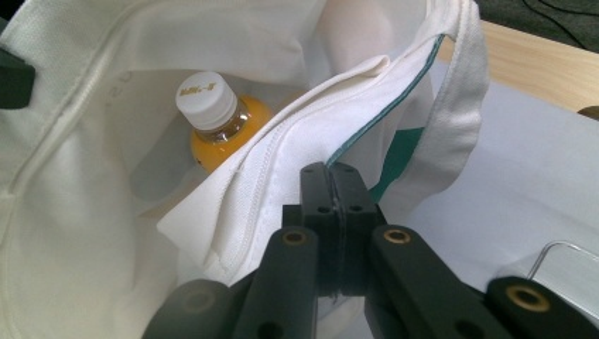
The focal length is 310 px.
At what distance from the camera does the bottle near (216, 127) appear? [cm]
Approx. 17.3 cm.
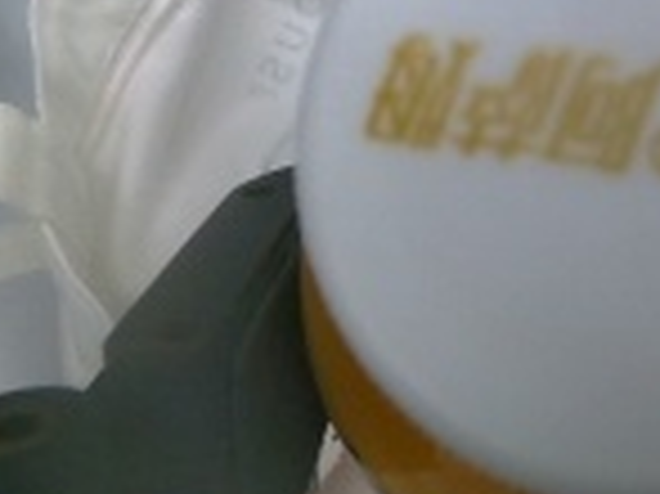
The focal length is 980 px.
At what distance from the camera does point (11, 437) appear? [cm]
Approx. 7.4 cm.
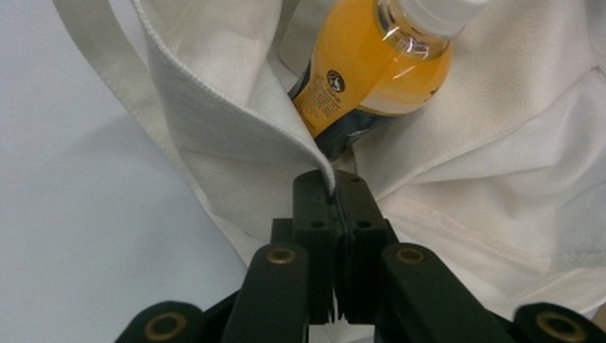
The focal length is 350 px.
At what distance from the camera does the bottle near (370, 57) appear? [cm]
Approx. 14.1 cm.
